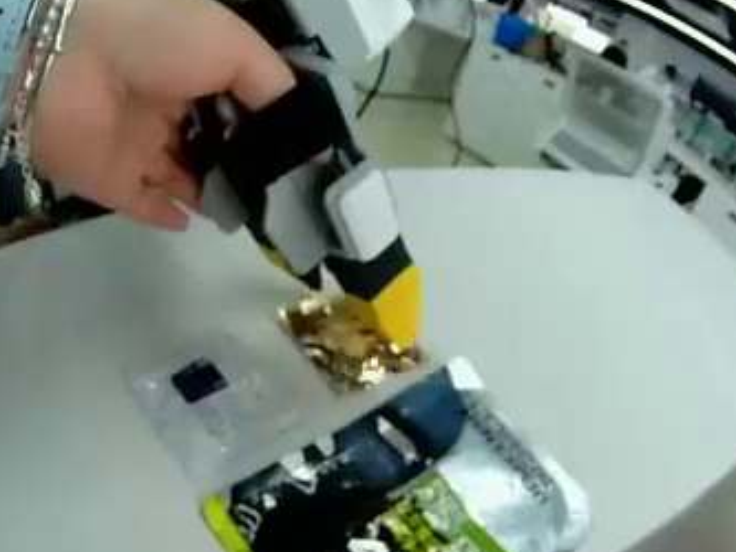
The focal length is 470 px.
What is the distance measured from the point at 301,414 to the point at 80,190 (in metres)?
0.137

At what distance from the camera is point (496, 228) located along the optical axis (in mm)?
421

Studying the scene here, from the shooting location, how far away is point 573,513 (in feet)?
0.655

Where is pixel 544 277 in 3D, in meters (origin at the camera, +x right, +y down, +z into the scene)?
(0.149, -0.005, 0.378)

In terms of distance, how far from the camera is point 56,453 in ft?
0.513

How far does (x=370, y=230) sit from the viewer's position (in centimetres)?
15.8

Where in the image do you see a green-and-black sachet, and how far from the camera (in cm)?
(396, 528), 16.9 cm

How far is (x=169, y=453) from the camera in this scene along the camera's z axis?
173 mm

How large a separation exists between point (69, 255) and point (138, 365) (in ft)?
0.374

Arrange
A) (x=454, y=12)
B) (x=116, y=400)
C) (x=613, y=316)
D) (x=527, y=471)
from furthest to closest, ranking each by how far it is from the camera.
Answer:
(x=454, y=12), (x=613, y=316), (x=527, y=471), (x=116, y=400)

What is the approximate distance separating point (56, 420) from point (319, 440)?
0.401ft

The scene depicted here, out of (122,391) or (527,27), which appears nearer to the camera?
(122,391)

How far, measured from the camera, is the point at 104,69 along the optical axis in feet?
0.344

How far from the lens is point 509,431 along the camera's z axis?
8.96 inches

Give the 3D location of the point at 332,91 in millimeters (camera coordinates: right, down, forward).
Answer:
(-9, -58, 137)

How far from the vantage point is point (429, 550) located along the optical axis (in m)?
0.164

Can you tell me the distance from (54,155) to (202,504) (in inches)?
5.48

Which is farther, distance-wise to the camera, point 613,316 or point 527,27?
point 527,27
